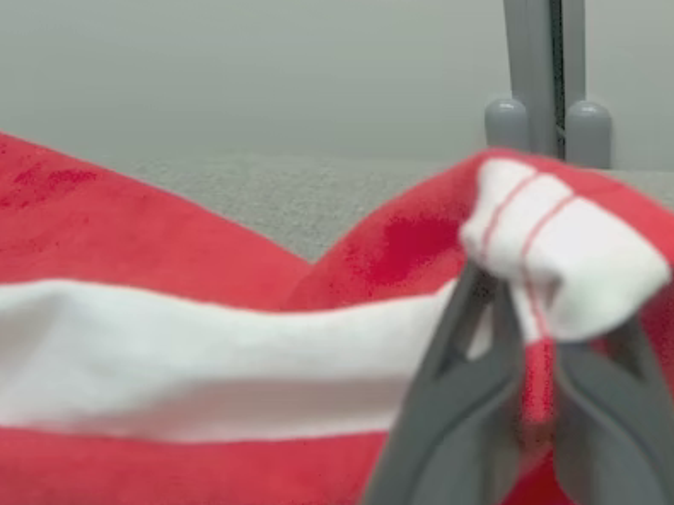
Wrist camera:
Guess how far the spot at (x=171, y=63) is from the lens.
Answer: ~78.5 cm
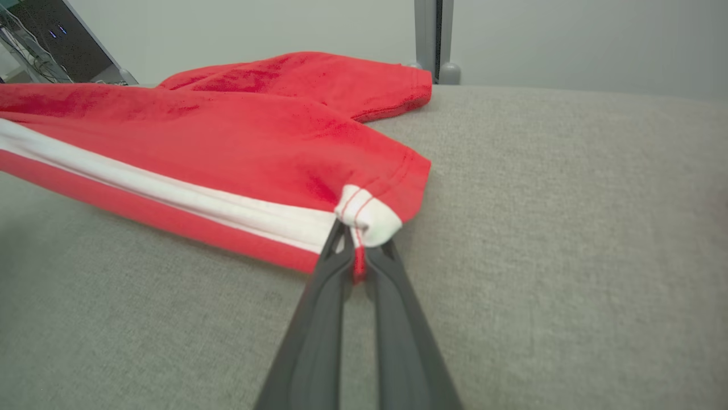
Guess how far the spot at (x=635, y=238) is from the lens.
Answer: ~14.2 cm
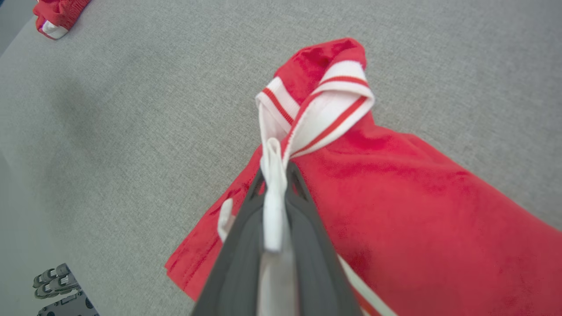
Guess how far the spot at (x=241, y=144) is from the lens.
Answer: ~16.4 cm
